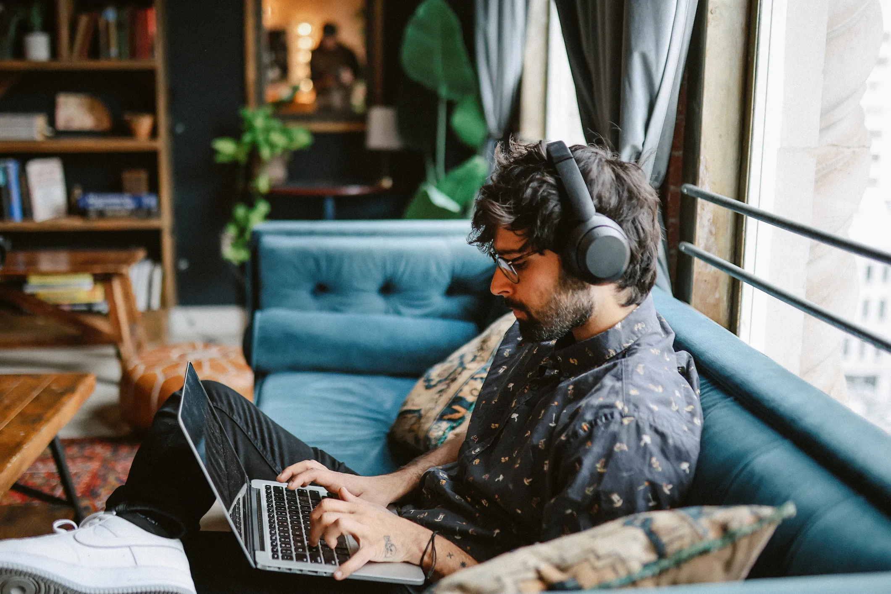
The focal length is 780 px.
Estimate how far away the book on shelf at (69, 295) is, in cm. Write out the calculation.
Opposite edges: (37, 298), (104, 289)
Real span ≈ 32.8 cm
Span in pixels = sqrt((104 - 37)^2 + (298 - 289)^2) = 68 px
Depth = focal length * real span / span in pixels = 780 * 32.8 / 68 = 376.2 cm
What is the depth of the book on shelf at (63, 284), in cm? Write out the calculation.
Opposite edges: (24, 285), (93, 282)
Real span ≈ 33.4 cm
Span in pixels = sqrt((93 - 24)^2 + (285 - 282)^2) = 69 px
Depth = focal length * real span / span in pixels = 780 * 33.4 / 69 = 377.6 cm
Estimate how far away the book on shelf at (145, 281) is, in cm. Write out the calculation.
Opposite edges: (143, 258), (150, 310)
Real span ≈ 28.0 cm
Span in pixels = sqrt((150 - 143)^2 + (310 - 258)^2) = 52 px
Depth = focal length * real span / span in pixels = 780 * 28.0 / 52 = 420.0 cm
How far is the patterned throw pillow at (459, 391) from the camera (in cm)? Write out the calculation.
Opposite edges: (497, 319), (422, 453)
Real span ≈ 36.8 cm
Span in pixels = sqrt((497 - 422)^2 + (453 - 319)^2) = 154 px
Depth = focal length * real span / span in pixels = 780 * 36.8 / 154 = 186.4 cm
